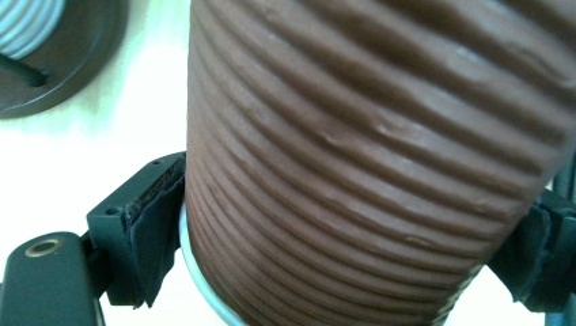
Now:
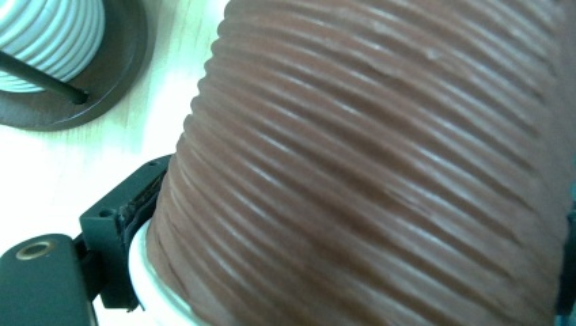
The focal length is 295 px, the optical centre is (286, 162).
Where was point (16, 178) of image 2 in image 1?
out of view
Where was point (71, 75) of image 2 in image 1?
[25, 51]
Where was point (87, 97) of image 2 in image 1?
[46, 78]
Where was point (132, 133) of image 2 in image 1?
[103, 120]
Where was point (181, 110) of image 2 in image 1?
[159, 95]
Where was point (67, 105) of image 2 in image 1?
[21, 88]
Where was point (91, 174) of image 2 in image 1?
[55, 168]
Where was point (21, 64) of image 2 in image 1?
out of view
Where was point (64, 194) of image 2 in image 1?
[22, 192]
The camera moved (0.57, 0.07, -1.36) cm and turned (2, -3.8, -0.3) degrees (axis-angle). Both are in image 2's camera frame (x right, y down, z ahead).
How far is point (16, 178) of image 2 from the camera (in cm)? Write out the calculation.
Same point in image 1: out of view, so can't triangulate
Depth ≈ 15.4 cm
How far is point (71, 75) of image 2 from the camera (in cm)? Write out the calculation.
Same point in image 1: (25, 51)
Lens distortion: small
Without the rotation = (25, 51) rotated by (-2, 3.8, 0.3) degrees = (61, 67)
Disparity in x = 61 - 71 = -10 px
Pixels from centre = 61 - 286 = -225 px
Depth = (focal length · move right - pixels from centre · move ahead) / disparity = (295 · 0.57 - (-225) · (-1.36)) / (-10) = (168.15 - 306) / (-10) = -137.85 / (-10) = 13.8 cm
